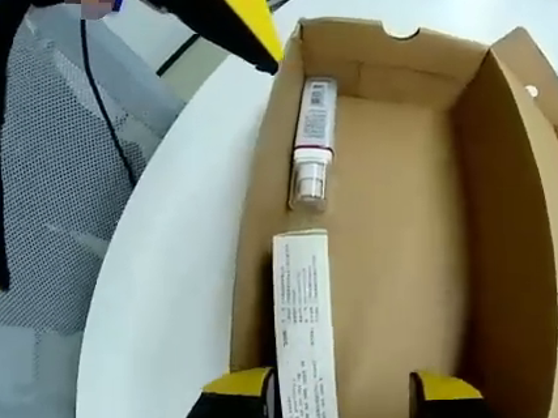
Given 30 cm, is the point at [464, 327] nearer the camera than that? Yes.
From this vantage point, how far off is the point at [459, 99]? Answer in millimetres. 204
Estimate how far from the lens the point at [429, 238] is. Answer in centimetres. 18.3
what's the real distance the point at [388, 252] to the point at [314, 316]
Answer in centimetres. 9.2
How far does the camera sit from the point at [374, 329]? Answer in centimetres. 16.7
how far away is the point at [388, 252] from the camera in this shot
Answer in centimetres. 18.5
